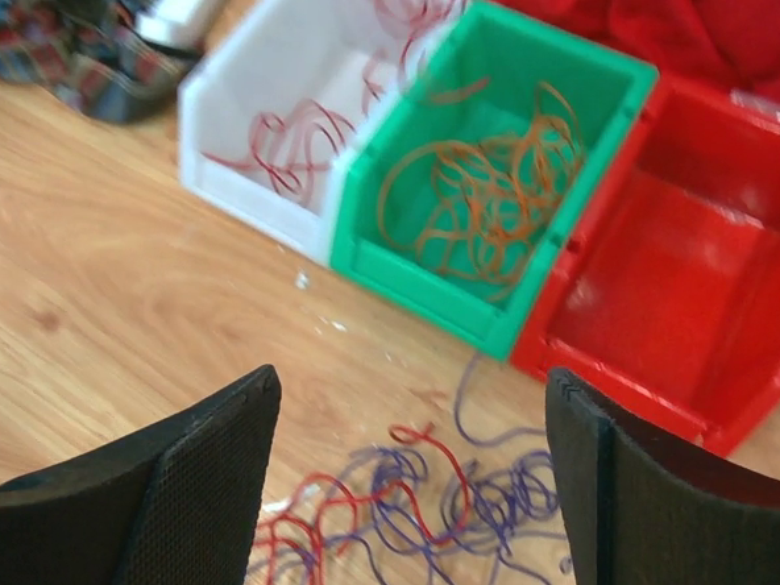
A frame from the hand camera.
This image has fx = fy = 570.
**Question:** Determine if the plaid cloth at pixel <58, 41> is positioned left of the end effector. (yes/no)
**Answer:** Yes

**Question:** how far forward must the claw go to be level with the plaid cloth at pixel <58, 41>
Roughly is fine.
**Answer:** About 34 centimetres

